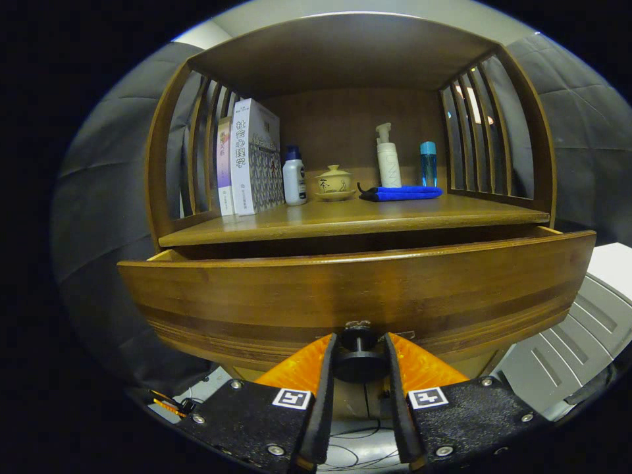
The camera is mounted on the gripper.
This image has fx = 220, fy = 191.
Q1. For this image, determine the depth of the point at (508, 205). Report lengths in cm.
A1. Looks like 23.1 centimeters.

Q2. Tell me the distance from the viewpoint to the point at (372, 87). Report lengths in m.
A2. I'd say 0.434 meters.

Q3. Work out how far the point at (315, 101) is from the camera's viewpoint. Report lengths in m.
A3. It's about 0.472 meters away.

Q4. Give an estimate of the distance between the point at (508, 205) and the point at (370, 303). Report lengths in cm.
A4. ~29.9 centimeters

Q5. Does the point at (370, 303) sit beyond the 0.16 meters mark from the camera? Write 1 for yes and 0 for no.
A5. 0

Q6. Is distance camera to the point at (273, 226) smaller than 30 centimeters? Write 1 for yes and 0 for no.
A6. 1

